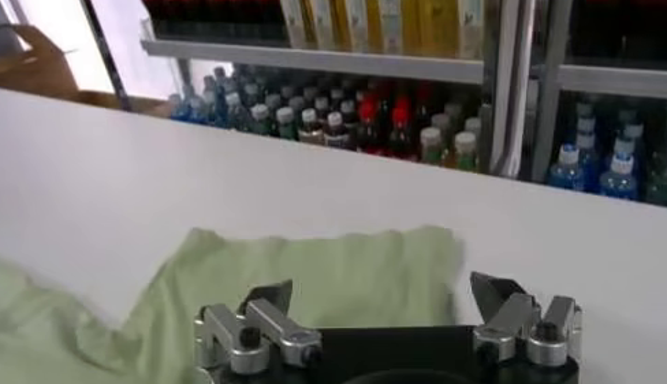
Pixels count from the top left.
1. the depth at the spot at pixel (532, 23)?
About 57.5cm.
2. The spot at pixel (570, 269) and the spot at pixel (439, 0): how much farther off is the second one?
About 50.1cm.
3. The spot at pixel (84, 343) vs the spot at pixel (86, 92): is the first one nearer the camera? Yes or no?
Yes.
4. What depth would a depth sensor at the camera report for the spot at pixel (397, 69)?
About 80.4cm.
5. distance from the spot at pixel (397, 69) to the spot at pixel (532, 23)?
About 27.2cm.
